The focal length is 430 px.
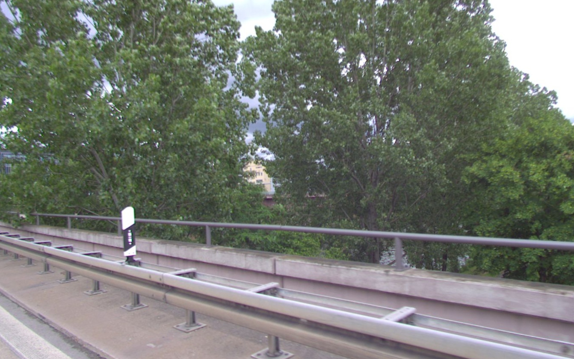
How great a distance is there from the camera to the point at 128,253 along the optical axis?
7911mm

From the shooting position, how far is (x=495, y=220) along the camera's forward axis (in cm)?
2093

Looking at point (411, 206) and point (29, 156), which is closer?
point (29, 156)

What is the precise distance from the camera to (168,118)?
14786 mm

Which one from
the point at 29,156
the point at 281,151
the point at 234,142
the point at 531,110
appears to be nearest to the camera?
the point at 234,142

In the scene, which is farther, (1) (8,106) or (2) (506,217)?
(2) (506,217)

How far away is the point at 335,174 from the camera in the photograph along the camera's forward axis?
29.4 metres

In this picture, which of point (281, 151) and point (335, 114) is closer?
point (335, 114)

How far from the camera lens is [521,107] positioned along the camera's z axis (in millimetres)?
43984

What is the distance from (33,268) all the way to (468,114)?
67.3ft

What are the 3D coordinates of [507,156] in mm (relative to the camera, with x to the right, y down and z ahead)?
(10714, -1063, 20464)

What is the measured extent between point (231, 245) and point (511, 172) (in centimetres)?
1234

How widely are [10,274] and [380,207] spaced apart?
2147cm

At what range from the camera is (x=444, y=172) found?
24.0 meters

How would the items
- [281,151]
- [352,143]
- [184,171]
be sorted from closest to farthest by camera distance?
1. [184,171]
2. [352,143]
3. [281,151]

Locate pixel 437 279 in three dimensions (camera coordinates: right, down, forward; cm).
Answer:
(1377, 886, 3829)

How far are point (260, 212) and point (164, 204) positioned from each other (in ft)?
21.3

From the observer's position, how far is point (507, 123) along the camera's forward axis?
20.8 m

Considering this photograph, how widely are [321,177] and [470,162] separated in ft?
27.4

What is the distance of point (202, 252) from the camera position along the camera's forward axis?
1661 centimetres

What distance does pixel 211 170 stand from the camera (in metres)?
14.9

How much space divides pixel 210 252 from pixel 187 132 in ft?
18.0

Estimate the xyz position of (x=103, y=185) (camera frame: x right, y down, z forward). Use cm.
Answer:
(-673, 22, 1589)
